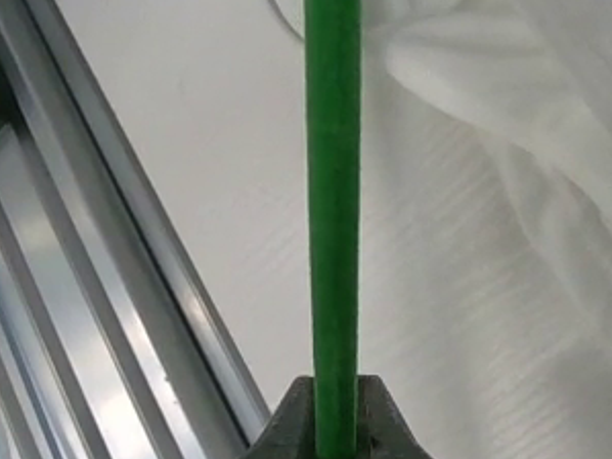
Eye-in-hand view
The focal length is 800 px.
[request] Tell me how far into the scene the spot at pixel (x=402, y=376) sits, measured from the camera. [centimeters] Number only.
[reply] 23.2
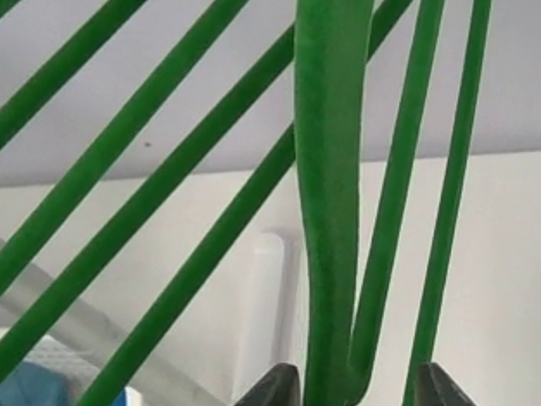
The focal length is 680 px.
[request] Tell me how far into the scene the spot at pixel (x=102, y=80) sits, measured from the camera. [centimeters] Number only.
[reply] 62.3
